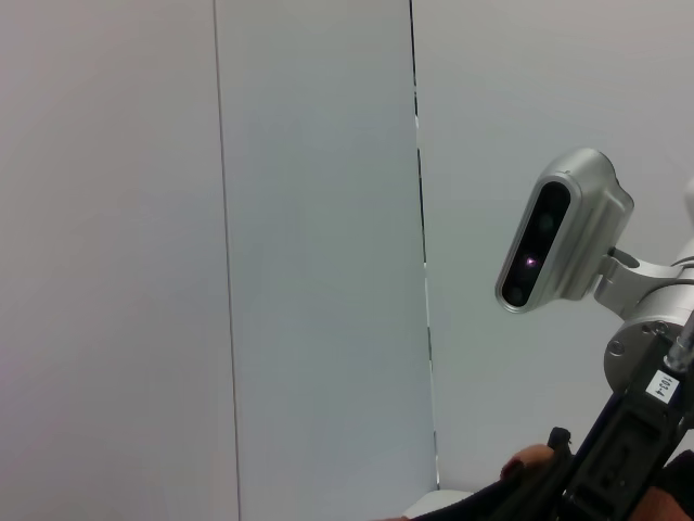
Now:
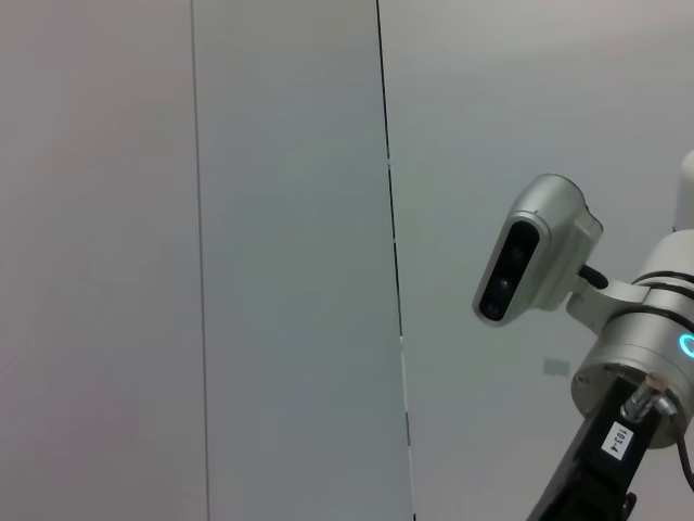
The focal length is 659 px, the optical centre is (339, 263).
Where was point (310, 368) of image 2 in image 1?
[333, 280]
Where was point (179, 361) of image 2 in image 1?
[203, 267]
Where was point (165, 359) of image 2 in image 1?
[189, 264]
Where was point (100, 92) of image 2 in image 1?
out of view
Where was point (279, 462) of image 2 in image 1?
[303, 369]
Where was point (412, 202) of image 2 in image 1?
[438, 114]
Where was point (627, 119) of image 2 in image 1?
[668, 22]
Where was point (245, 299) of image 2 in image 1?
[268, 207]
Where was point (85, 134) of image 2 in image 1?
[100, 28]
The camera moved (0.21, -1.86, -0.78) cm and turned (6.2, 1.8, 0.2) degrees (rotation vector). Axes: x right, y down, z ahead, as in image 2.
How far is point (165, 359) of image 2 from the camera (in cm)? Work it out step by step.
In image 1: (189, 264)
Lens distortion: small
Without the rotation = (189, 264) rotated by (-6.2, -1.8, -0.2) degrees = (166, 336)
Shift in y = 336 − 359 = -23 px
Pixels from centre = 336 − 263 = 73 px
Depth = (focal length × move down − pixels from centre × move ahead) / shift = (659 × (-1.86) − 73 × (-0.78)) / (-23) = (-1225.74 − (-56.94)) / (-23) = -1168.8 / (-23) = 50.8 cm
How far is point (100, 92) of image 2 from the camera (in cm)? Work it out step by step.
In image 1: out of view, so can't triangulate
Estimated depth ≈ 48.5 cm
